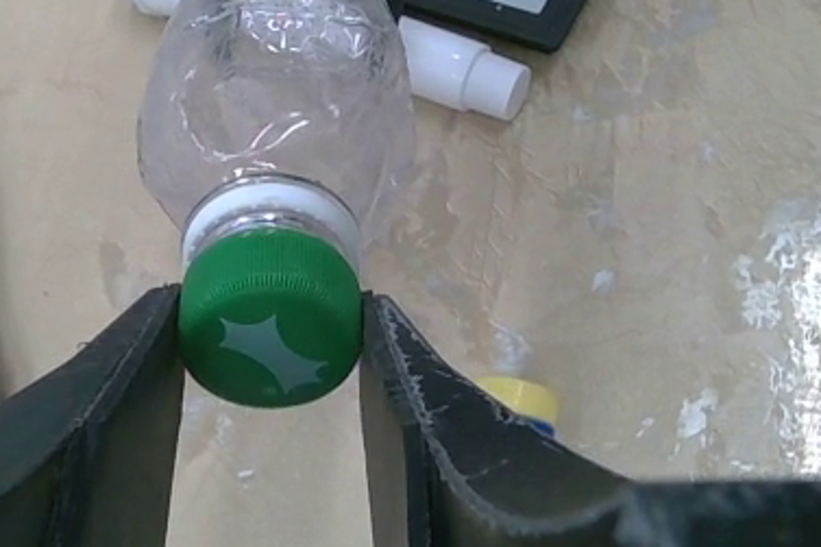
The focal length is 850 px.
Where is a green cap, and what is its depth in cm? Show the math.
Position in the image: (271, 297)
Opposite edges: (179, 318), (360, 318)
Span in pixels = 360 - 179 = 181 px
Physical span ≈ 2.9 cm
Depth = focal length × physical span / span in pixels = 850 × 2.9 / 181 = 13.6 cm
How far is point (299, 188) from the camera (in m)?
0.149
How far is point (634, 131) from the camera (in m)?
0.360
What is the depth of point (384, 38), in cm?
17.8
